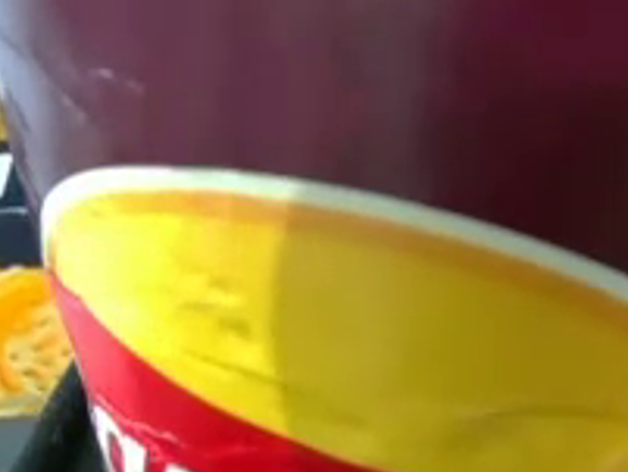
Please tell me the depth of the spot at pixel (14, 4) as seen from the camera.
52 millimetres
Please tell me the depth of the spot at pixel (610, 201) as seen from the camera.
46 millimetres
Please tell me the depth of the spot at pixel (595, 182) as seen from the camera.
45 millimetres
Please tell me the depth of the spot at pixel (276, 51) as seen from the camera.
45 millimetres
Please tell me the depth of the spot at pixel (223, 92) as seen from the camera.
47 millimetres
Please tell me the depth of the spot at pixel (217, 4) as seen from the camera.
45 millimetres
